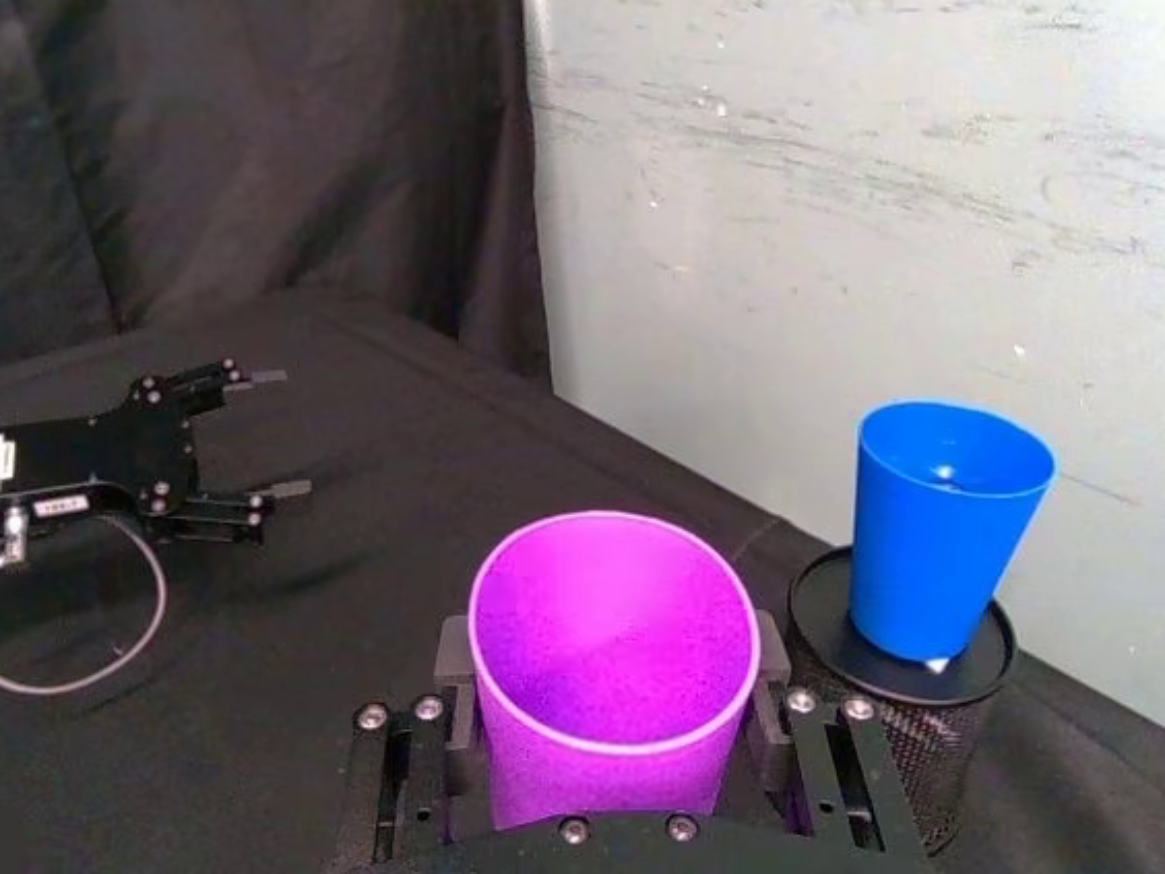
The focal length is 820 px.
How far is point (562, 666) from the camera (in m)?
0.172
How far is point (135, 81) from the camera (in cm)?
74.4
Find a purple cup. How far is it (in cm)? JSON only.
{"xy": [612, 625], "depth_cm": 17.0}
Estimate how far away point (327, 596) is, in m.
0.468
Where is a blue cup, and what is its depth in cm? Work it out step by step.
Location: (984, 472)
Opposite edges: (944, 658), (959, 408)
Size in pixels = sqrt((959 - 944)^2 + (658 - 408)^2) = 250 px
Real size ≈ 9.2 cm
Depth = focal length * real size / size in pixels = 820 * 9.2 / 250 = 30.2 cm
